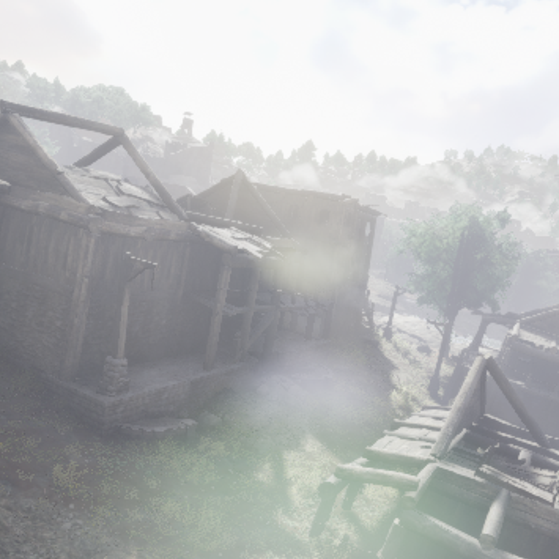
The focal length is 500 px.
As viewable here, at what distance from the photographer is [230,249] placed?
2088cm

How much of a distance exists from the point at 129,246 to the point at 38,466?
27.1ft

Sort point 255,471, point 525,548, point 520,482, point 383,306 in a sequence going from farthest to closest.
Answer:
1. point 383,306
2. point 255,471
3. point 520,482
4. point 525,548

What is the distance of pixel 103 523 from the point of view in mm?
12912

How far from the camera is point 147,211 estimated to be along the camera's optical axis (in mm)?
20403

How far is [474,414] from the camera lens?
20.9 metres

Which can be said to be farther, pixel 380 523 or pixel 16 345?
pixel 16 345

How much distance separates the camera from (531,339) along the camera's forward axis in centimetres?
2904

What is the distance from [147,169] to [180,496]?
45.3 feet

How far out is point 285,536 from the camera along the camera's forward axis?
47.4 ft

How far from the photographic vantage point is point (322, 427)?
2240 centimetres

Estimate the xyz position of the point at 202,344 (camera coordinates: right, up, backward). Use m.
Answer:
(-3.57, -3.12, -23.83)

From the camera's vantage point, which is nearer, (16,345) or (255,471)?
(255,471)

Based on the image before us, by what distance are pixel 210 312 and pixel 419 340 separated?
1202 inches

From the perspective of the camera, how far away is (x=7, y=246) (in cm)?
1956

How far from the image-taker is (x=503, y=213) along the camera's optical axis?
42.2 m

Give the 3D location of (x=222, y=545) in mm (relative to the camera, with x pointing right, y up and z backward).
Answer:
(-1507, -7179, -13135)

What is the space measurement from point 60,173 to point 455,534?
17.0m

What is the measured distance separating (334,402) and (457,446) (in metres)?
8.87

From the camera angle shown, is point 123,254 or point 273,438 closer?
point 123,254

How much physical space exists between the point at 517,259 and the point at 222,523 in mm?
37769

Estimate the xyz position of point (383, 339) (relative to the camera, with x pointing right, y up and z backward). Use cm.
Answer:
(867, -505, -4094)

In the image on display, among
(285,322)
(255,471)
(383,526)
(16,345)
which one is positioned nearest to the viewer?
(383,526)
